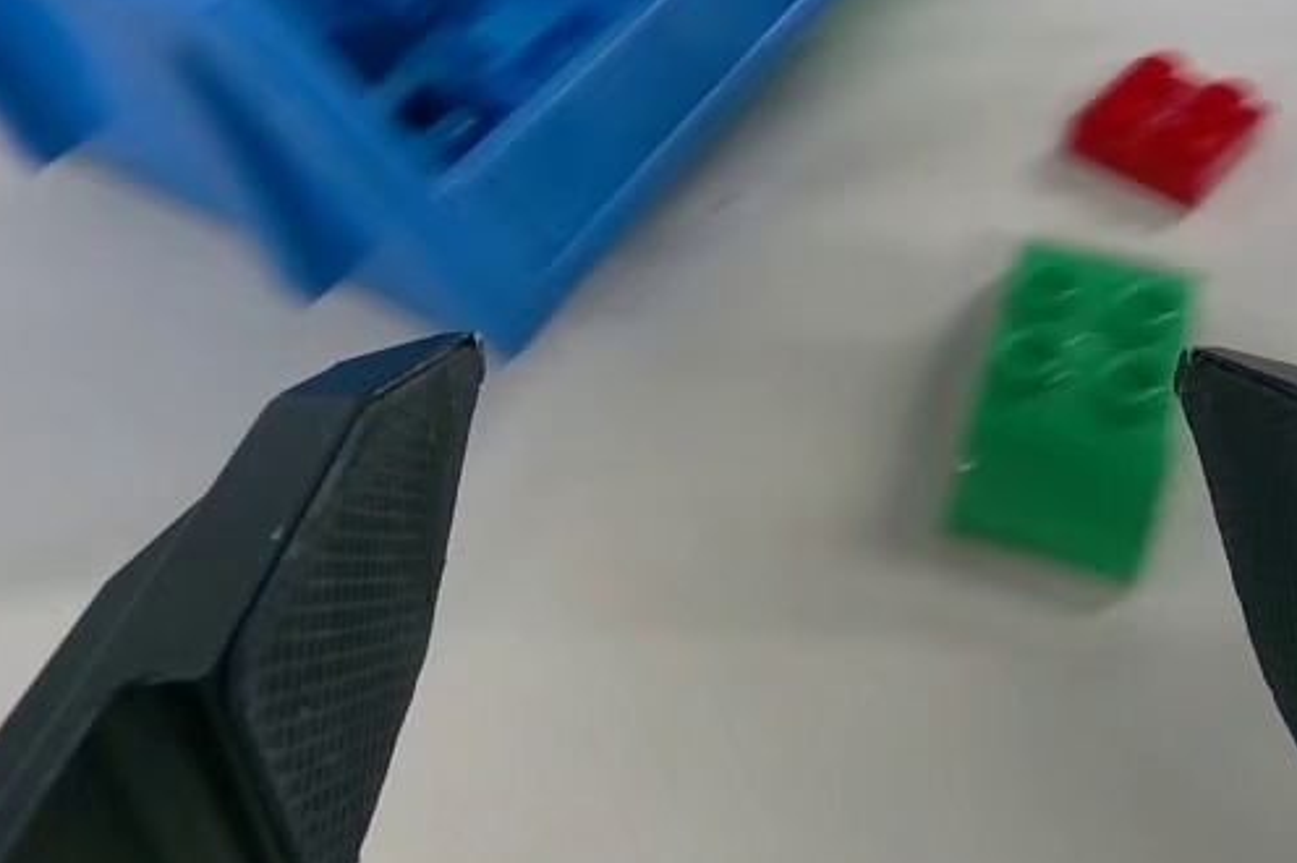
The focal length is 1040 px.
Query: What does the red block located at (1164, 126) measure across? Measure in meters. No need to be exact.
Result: 0.03 meters
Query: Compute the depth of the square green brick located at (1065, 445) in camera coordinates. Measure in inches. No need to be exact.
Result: 6 inches
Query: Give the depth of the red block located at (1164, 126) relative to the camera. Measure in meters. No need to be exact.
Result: 0.22 meters
